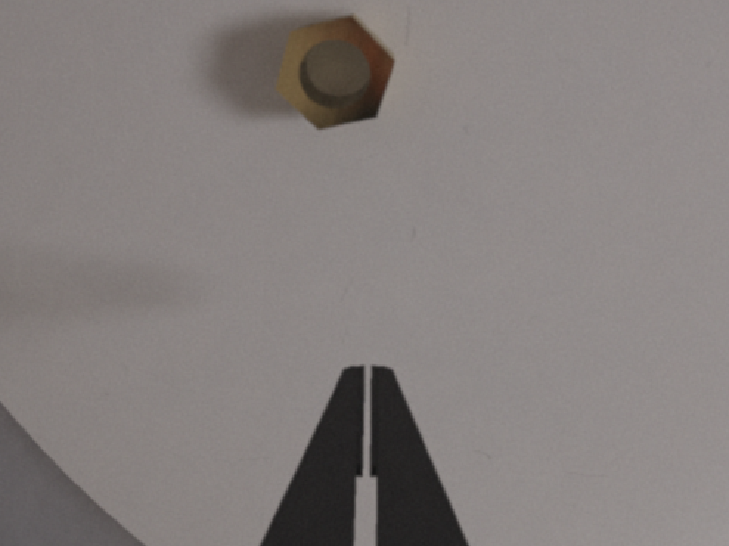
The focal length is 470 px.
From where the camera sits, does the nut @ column 319, row 101 lie nearer than point column 452, row 467? Return a boolean.
Answer:
True
Work out how far the nut @ column 319, row 101 is from point column 477, row 199. A rough figure will do.
Answer:
42 millimeters.
Where along the depth axis is point column 11, row 388, counting from the camera? A rough figure will do.
Answer:
154 millimeters.
i need the depth for point column 320, row 288
A rough figure will do.
Answer:
117 millimeters.
Checking: how far is point column 477, row 199 from my camera right now? A rough figure will do.
Answer:
102 millimeters.
I'd like to know which is nearer the camera: point column 391, row 8 or point column 335, row 313.
Answer:
Point column 391, row 8.
